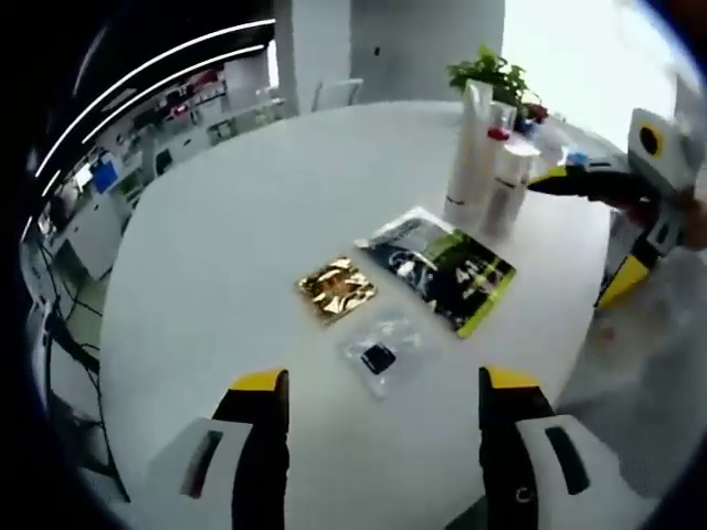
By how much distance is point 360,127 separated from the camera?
25.07 inches

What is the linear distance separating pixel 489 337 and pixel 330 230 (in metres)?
0.224

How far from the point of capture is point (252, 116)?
9.625 feet

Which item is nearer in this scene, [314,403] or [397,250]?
[314,403]

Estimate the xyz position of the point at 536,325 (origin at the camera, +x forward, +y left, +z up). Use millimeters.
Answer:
(200, -168, -56)

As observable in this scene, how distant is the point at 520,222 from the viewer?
31.5 cm

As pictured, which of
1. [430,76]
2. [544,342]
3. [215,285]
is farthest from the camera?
[430,76]

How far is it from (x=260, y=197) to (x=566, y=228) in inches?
21.73

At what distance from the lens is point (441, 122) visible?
745 millimetres

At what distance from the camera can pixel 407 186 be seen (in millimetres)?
370

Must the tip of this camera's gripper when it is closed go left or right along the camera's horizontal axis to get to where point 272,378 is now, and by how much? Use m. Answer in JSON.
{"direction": "left", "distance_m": 0.044}

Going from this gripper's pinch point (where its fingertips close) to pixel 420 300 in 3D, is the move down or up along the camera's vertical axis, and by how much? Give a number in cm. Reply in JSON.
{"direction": "up", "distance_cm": 2.2}

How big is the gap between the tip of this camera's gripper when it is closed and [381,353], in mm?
68

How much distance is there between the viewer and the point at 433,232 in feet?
0.938

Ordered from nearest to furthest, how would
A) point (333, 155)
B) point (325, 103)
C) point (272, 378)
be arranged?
point (272, 378) → point (333, 155) → point (325, 103)

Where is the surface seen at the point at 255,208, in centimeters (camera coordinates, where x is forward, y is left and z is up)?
(33.6, 19.8, 10.4)

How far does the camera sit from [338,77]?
1987mm

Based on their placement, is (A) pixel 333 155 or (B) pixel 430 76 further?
(B) pixel 430 76

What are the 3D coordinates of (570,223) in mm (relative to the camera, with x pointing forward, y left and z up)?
(328, -373, 92)

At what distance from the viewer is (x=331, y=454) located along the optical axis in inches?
5.21

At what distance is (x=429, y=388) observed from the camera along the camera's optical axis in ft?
0.553

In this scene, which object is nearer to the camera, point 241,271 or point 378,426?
point 378,426

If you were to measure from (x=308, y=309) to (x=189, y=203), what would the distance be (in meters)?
0.422

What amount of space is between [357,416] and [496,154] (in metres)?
0.320

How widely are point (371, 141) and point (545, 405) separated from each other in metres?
0.611

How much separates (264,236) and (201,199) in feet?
0.862

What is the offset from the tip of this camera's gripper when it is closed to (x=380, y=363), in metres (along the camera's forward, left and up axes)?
(0.059, -0.006, -0.026)
